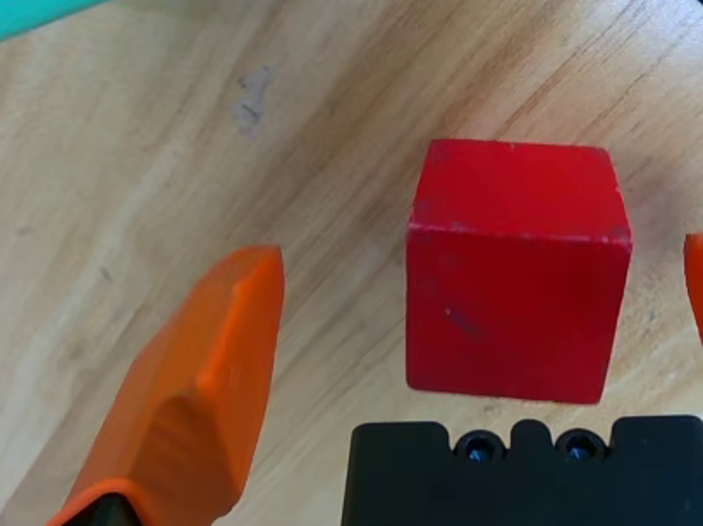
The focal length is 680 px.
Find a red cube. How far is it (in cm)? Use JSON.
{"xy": [518, 267], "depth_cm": 12.1}
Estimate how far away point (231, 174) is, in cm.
16.5
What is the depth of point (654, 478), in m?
0.073
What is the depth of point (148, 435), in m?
0.085
